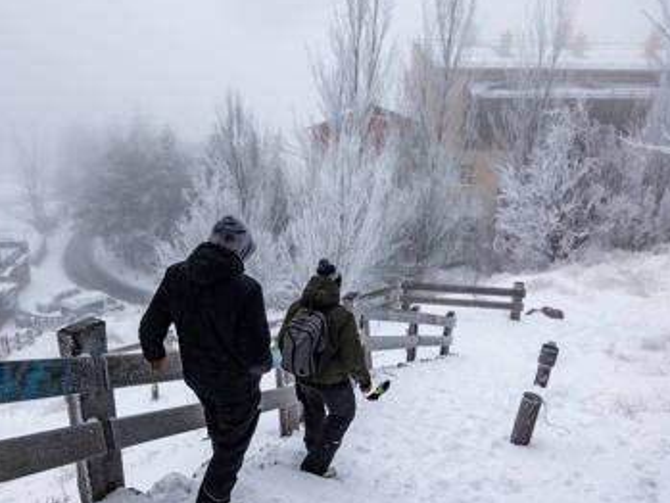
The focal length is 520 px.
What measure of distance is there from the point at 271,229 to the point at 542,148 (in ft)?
34.7

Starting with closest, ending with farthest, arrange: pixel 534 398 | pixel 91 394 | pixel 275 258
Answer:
pixel 91 394, pixel 534 398, pixel 275 258

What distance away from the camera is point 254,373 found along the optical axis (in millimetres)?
3189

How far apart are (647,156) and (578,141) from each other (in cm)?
240

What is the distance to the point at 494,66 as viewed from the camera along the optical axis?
1229 inches

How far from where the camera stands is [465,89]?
822 inches

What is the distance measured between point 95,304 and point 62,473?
87.7ft

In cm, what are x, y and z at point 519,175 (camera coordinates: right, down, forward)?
(695, -295, 2084)

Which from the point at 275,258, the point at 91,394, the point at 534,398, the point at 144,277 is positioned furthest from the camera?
the point at 144,277

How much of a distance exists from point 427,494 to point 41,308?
3230 cm

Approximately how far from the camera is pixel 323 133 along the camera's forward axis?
17.4m

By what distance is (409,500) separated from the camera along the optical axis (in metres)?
4.41

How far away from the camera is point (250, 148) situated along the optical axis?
65.5 ft

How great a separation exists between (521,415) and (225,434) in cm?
359

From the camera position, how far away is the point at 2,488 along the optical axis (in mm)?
6389

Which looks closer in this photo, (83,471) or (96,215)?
(83,471)

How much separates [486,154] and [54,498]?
26.2 meters

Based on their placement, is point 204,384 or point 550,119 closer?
point 204,384

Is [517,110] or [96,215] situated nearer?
[517,110]

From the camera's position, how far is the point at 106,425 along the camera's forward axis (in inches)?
115

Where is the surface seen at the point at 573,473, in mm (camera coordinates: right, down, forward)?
(2135, 2016, 5097)

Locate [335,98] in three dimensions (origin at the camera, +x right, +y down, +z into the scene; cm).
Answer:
(-6, -470, 1591)

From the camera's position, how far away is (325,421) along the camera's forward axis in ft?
14.7
